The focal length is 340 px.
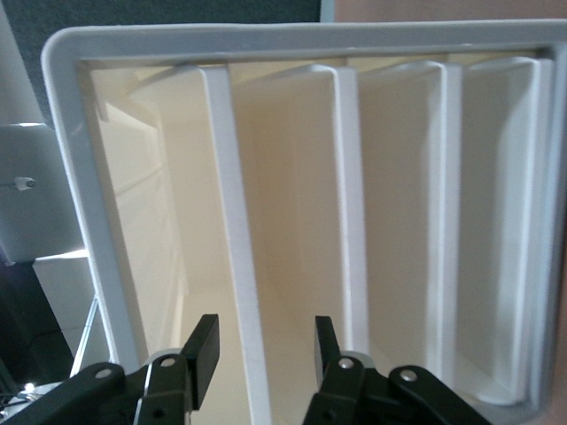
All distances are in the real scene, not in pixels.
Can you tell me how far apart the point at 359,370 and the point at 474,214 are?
0.191 m

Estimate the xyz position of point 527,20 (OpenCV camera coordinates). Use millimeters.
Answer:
(137, -111, 194)

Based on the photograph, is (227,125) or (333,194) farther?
(333,194)

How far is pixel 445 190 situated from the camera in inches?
8.51

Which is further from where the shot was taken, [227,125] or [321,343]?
[227,125]

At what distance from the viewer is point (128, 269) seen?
0.179 meters

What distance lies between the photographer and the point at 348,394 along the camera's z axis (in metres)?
0.095

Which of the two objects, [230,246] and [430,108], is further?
[430,108]

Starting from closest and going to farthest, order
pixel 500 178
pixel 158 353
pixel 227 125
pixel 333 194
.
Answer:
pixel 158 353 → pixel 227 125 → pixel 333 194 → pixel 500 178

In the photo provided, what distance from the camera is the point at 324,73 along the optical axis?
18.3cm

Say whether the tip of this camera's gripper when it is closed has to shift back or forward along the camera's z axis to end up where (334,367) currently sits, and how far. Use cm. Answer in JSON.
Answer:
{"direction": "back", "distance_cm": 4.9}

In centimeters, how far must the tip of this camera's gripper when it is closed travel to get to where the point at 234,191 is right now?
7.6

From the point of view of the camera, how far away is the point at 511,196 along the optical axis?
0.790 feet

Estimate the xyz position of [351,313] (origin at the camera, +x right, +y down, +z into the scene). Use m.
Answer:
(0.040, 0.060, 0.209)

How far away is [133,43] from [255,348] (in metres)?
0.161

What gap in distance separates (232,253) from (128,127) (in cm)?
13.4

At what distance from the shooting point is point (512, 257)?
249 millimetres

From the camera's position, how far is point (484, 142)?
23.7 centimetres

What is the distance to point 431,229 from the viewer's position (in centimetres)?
23.0

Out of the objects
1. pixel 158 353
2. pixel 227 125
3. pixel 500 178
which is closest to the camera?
pixel 158 353

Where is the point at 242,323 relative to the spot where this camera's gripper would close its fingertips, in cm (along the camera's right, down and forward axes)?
(-1.3, -0.5, 2.0)

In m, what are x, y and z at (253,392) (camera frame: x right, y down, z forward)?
(-0.019, 0.103, 0.199)

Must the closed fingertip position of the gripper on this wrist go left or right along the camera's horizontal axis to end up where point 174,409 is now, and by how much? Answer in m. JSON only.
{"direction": "left", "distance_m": 0.018}

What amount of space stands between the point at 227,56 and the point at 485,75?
0.167 meters

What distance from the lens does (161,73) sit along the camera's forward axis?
16.3cm

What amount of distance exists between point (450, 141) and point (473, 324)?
163mm

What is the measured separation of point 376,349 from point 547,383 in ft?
0.417
